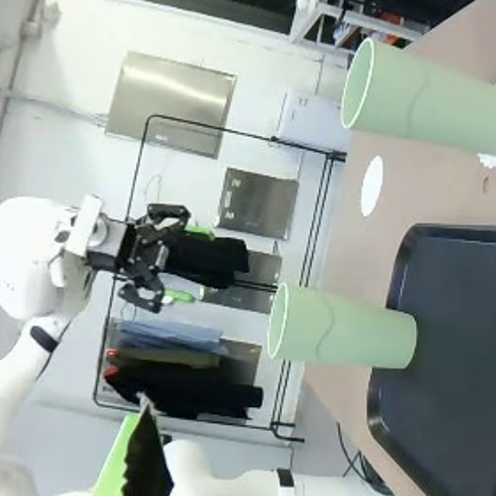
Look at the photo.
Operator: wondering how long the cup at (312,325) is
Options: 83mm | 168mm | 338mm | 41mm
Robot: 168mm
